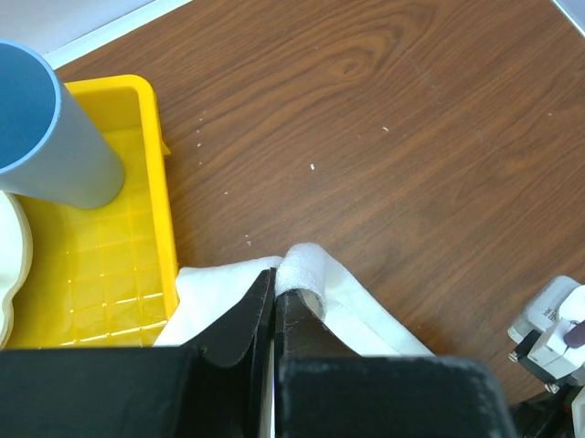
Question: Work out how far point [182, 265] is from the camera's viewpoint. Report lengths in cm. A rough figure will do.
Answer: 32

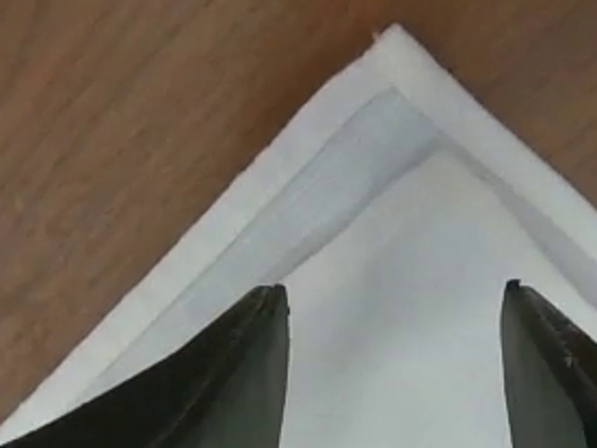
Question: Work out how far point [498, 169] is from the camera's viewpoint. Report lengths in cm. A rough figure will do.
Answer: 19

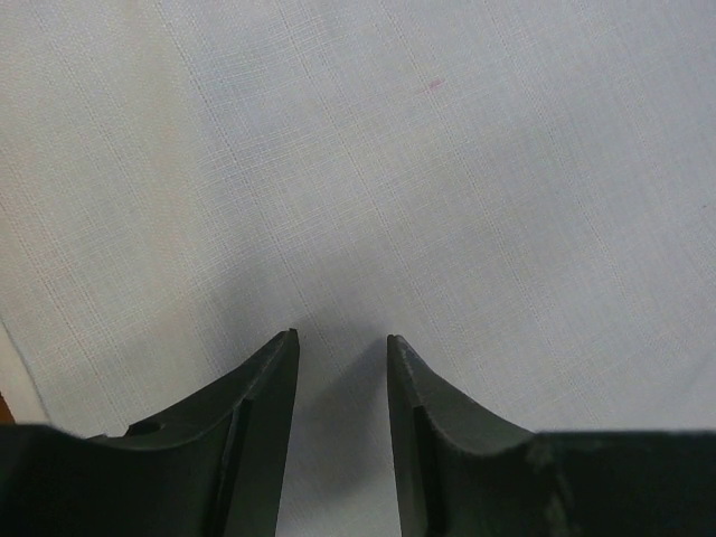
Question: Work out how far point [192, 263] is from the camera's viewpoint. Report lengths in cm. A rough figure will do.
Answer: 15

